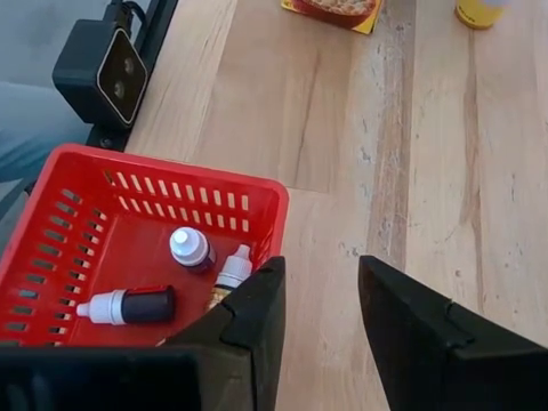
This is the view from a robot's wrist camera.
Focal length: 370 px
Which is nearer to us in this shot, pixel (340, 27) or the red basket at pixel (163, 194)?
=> The closer one is the red basket at pixel (163, 194).
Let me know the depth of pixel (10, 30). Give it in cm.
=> Approximately 129.2 centimeters.
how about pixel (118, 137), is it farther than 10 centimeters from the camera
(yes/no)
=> Yes.
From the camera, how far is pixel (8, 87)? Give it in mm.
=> Somewhere near 557 millimeters.
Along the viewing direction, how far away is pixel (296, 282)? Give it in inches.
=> The camera is 8.3 inches from pixel (296, 282).
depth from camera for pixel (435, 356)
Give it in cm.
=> Pixel (435, 356) sits about 6.1 centimeters away.
